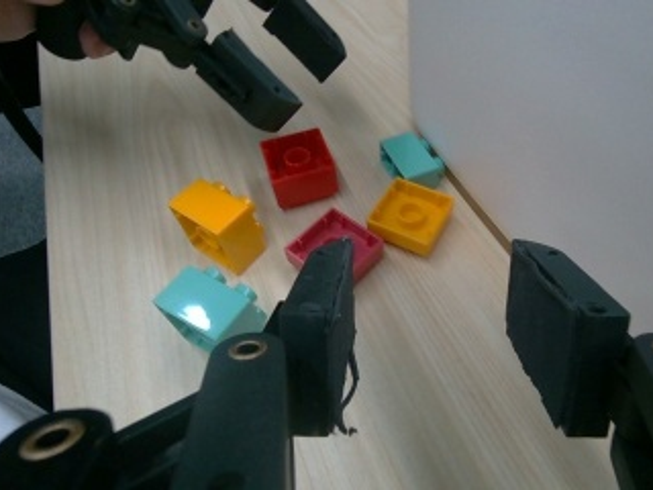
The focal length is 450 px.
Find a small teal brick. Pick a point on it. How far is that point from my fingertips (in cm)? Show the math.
Where the fingertips would meet: at (428, 270), depth ≈ 11.2 cm
Small teal brick: at (413, 164), depth ≈ 22.5 cm
Ahead = object depth - fingertip depth = 22.5 - 11.2 = 11.3 cm
Right of the fingertips ≈ 0.1 cm
Down from the fingertips ≈ -4.7 cm
Distance = sqrt(ahead^2 + right^2 + down^2) = sqrt(11.3^2 + 0.1^2 + (-4.7)^2) = 12.2 cm
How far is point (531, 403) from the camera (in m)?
0.168
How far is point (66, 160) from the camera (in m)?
0.251
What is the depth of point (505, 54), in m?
0.151
